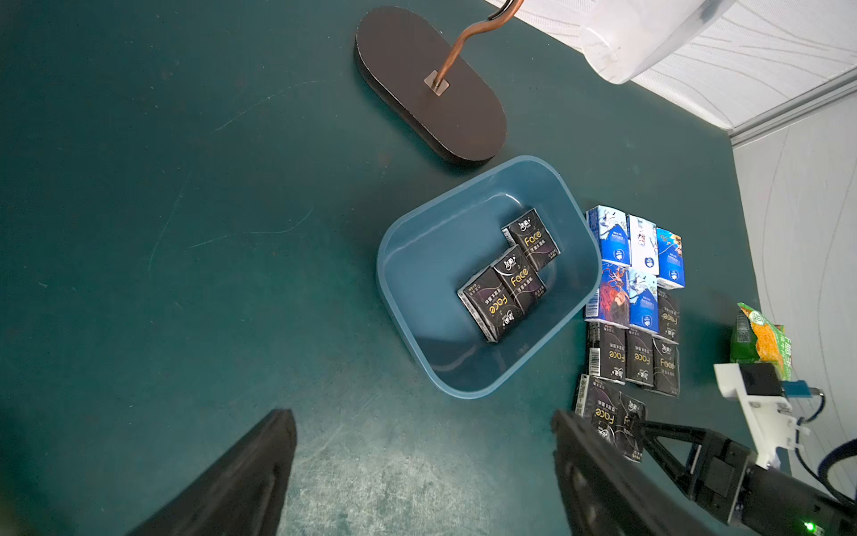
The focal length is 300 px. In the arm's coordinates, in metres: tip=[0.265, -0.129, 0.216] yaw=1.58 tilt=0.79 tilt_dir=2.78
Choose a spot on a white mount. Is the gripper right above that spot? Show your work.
White mount: at (751, 395)
Going straight down, the gripper lands at: (349, 374)
Offset right in the image ≈ 0.371 m
Offset up in the image ≈ -0.021 m
Image right, in the arm's axes = (cos(yaw), sin(yaw)) = (cos(1.58), sin(1.58)) = (-0.009, 1.000)
Image up, in the arm's axes = (-sin(yaw), cos(yaw)) = (-1.000, -0.009)
Move = offset right · image right + offset up · image up = 0.371 · (-0.009, 1.000) + (-0.021) · (-1.000, -0.009) = (0.018, 0.371) m
Goal = tip + move = (0.265, -0.129) + (0.018, 0.371) = (0.283, 0.242) m
Distance to move = √(0.018² + 0.371²) = 0.371 m
Lined up (within 0.02 m)? 0.371 ≥ 0.02, so no
